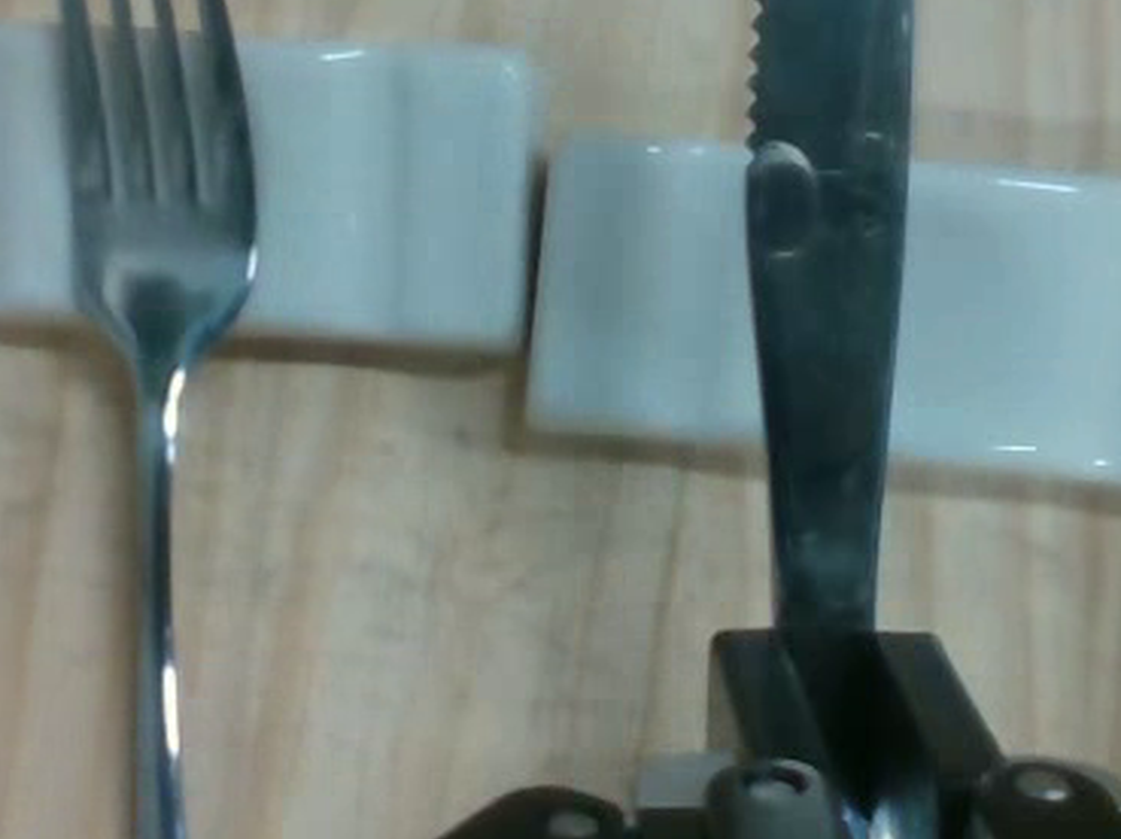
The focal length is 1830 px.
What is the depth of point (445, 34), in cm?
29.7
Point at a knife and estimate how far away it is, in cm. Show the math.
Position in the image: (830, 226)
Edge pixels: (755, 149), (910, 156)
Span in the image = sqrt((910 - 755)^2 + (156 - 149)^2) = 155 px
Actual span ≈ 1.4 cm
Distance from the camera = focal length * actual span / span in the image = 1830 * 1.4 / 155 = 16.5 cm
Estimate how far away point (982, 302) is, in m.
0.270
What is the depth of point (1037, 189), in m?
0.269
